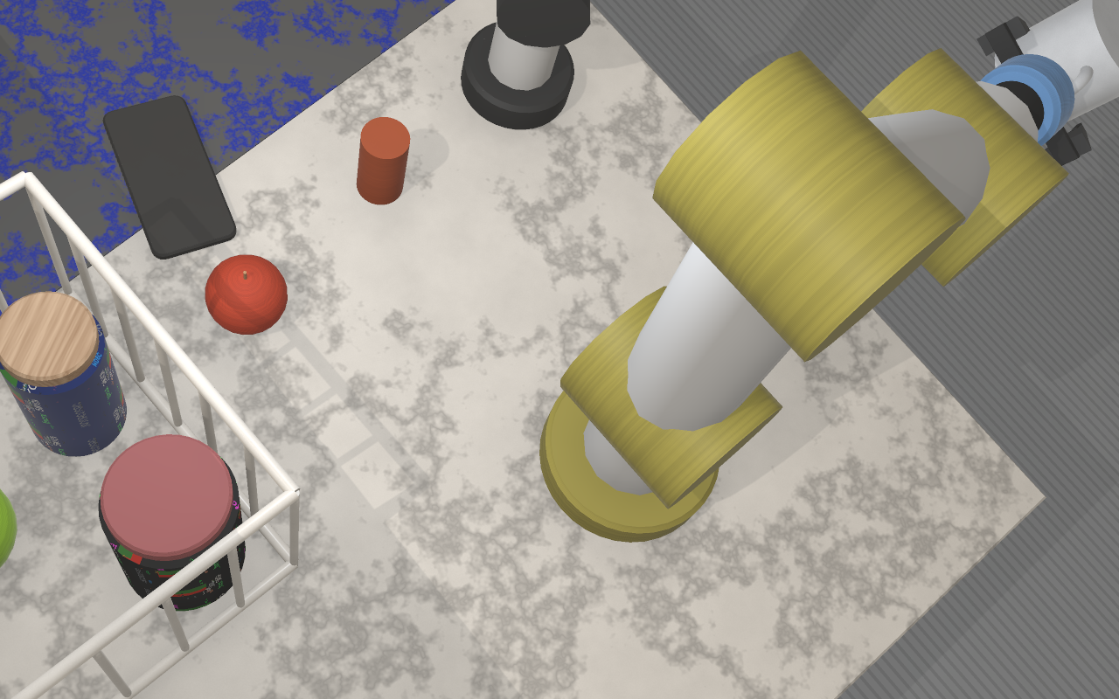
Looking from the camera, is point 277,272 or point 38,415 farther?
point 277,272

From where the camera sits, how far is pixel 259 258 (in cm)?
100.2

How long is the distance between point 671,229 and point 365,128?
0.934ft

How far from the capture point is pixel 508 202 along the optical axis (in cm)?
112.0

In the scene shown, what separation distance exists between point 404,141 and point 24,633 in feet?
1.523

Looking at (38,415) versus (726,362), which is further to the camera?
(38,415)

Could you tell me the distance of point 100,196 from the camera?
1.049 m

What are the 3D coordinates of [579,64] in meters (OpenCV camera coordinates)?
(0.018, -0.264, 1.192)

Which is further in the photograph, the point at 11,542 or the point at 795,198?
the point at 11,542

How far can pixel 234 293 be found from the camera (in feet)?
3.212

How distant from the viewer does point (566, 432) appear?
100.8cm

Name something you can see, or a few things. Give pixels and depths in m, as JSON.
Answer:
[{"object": "cylinder", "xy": [382, 160], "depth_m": 1.030}, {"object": "phone", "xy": [169, 176], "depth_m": 1.058}]

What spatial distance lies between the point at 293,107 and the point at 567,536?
440 mm

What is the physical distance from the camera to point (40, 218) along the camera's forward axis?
2.924 ft

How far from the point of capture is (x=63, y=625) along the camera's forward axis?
36.04 inches

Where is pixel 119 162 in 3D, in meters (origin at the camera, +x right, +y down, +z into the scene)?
(-0.361, -0.153, 1.056)

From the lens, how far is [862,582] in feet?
3.421

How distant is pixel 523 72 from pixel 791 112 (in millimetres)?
516
